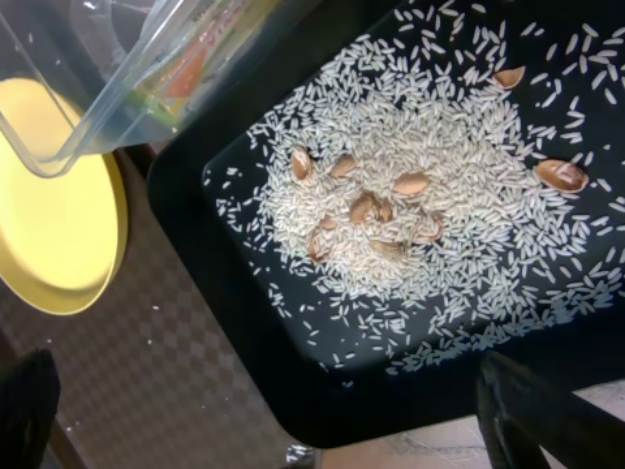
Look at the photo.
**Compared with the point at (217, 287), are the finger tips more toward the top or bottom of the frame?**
Bottom.

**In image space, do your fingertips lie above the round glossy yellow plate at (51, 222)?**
No.

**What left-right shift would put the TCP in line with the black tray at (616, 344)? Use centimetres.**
14.9cm to the right.

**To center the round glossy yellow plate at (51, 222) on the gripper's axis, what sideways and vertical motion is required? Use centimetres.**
17.6cm to the left, then 6.7cm down.

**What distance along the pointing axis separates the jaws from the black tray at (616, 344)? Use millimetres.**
69mm.

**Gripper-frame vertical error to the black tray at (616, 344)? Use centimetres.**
4.4cm down.

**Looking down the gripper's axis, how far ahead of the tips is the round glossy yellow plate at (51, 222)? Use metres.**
0.250m.

